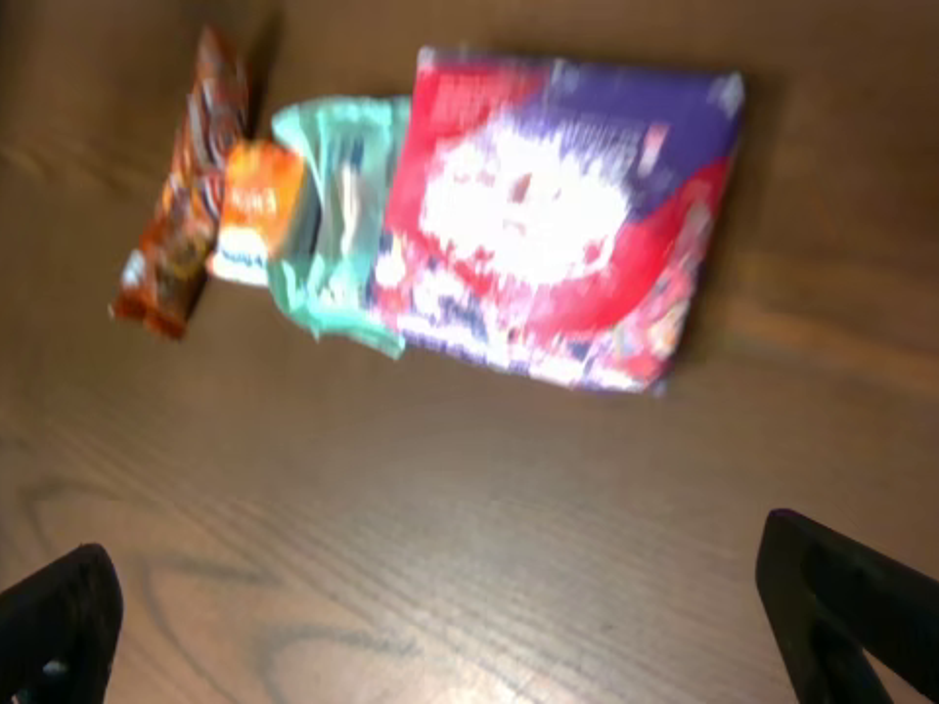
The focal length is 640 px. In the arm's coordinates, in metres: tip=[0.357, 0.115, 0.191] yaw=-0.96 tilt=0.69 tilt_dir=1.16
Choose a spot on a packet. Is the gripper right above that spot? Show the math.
Packet: pixel (161, 276)
Where the gripper would land: (601, 491)
Error right in the picture ≈ -0.231 m
Error up in the picture ≈ 0.110 m
Picture right, in the arm's axes = (cos(yaw), sin(yaw)) = (cos(-0.96), sin(-0.96)) = (0.574, -0.819)
Picture up, in the arm's axes = (-sin(yaw), cos(yaw)) = (0.819, 0.574)
Move = error right · picture right + error up · picture up = -0.231 · (0.574, -0.819) + 0.110 · (0.819, 0.574) = (-0.043, 0.252) m
Goal = tip + move = (0.357, 0.115) + (-0.043, 0.252) = (0.314, 0.367) m
Distance to move = √((-0.043)² + 0.252²) = 0.256 m
Lined up (within 0.02 m)? 0.256 ≥ 0.02, so no
